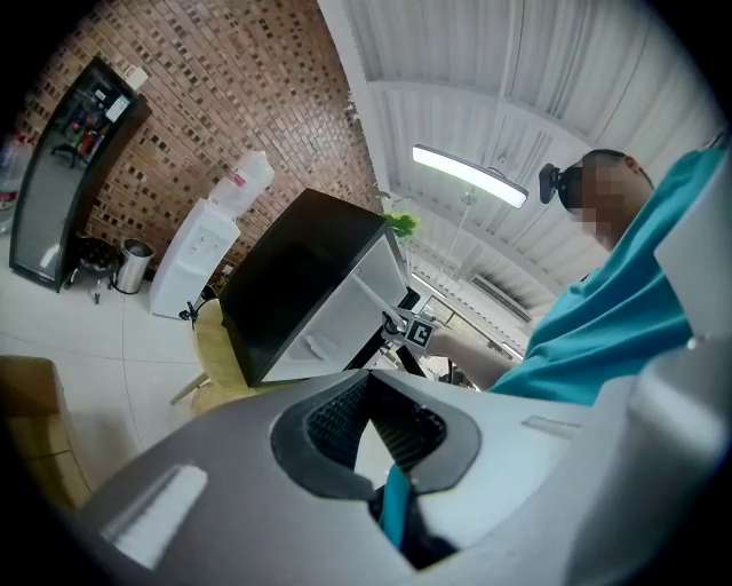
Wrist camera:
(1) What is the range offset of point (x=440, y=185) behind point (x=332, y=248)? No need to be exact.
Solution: 1.9 m.
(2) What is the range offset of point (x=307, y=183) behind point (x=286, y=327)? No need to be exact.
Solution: 1.4 m.
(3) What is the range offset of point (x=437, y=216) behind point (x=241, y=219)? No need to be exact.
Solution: 1.5 m.
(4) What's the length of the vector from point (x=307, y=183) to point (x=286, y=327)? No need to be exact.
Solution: 2.0 m.
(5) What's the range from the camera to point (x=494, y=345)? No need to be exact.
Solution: 4.3 m.
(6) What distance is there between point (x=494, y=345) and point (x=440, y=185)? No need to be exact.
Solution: 4.7 m.
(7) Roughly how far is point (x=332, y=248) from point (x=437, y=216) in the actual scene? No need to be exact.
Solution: 3.1 m.
